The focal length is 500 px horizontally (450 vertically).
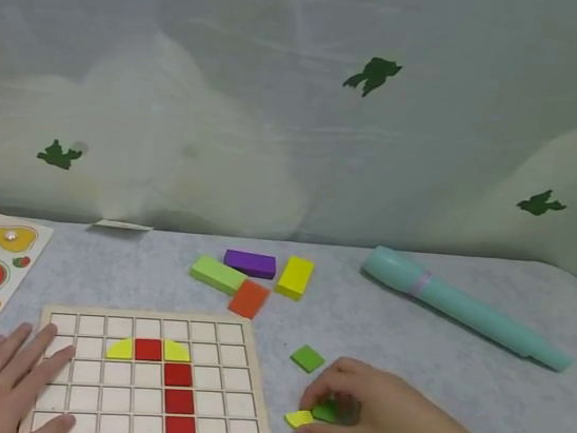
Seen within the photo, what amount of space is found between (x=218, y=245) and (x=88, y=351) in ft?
0.754

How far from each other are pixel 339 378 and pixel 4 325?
32.3 centimetres

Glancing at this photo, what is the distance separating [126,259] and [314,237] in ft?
0.885

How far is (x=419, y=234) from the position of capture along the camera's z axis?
2.526 feet

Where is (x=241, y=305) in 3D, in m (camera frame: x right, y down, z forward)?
(-0.050, 0.109, 0.562)

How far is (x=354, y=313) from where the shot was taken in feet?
2.010

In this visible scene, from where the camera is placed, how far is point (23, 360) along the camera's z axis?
41.1 cm

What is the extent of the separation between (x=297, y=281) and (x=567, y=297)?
359mm

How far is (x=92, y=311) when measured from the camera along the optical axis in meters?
0.489

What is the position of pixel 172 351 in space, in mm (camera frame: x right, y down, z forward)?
(-112, 148, 483)

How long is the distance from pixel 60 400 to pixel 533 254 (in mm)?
685

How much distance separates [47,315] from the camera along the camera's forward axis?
1.531 feet

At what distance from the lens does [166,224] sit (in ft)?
2.185

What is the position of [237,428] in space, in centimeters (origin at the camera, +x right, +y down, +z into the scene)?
(-4.3, 21.3, 44.3)

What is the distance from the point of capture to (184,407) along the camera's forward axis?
439 mm

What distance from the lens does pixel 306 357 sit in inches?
21.01

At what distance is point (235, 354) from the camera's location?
0.507 m

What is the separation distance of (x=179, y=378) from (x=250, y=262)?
193 millimetres
